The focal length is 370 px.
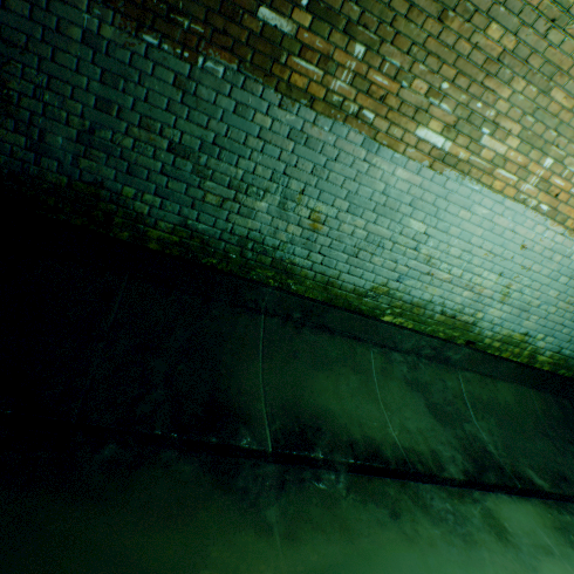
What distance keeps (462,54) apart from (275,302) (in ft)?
8.48

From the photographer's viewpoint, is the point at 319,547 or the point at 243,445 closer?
the point at 319,547

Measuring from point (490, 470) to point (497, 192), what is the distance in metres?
2.63

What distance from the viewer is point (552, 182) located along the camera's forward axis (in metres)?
3.76

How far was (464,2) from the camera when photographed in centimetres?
279

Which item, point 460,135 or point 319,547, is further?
point 460,135

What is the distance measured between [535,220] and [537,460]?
2.52 m

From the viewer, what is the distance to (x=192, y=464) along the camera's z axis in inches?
93.3

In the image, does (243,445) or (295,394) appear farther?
(295,394)

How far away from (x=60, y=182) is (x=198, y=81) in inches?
52.1

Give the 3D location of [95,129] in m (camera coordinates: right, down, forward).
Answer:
(-1.44, -1.18, 2.80)

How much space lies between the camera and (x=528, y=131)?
3.45 meters

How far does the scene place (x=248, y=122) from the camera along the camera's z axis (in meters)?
2.99

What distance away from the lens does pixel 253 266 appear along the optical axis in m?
3.56

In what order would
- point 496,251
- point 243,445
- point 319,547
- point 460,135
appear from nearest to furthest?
point 319,547 → point 243,445 → point 460,135 → point 496,251

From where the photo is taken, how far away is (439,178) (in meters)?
3.53

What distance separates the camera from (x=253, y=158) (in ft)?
10.2

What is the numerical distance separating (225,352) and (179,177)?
1.50 metres

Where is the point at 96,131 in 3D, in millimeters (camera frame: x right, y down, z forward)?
(-1432, -1169, 2807)

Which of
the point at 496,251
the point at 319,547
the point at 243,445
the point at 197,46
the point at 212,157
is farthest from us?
the point at 496,251

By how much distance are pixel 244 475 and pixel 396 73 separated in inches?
126

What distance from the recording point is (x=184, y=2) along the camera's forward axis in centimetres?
256

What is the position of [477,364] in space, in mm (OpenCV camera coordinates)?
(2331, 952, 4619)
